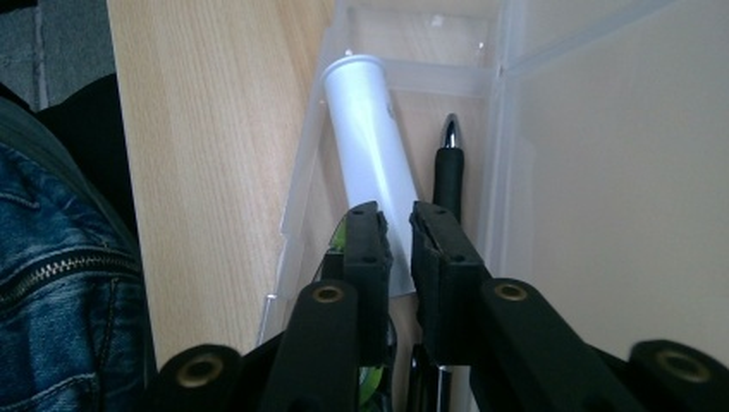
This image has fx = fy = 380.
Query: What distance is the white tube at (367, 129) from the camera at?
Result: around 5.6 inches
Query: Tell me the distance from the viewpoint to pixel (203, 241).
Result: around 6.1 inches
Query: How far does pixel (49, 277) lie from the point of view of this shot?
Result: around 6.5 inches
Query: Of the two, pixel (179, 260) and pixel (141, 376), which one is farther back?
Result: pixel (141, 376)
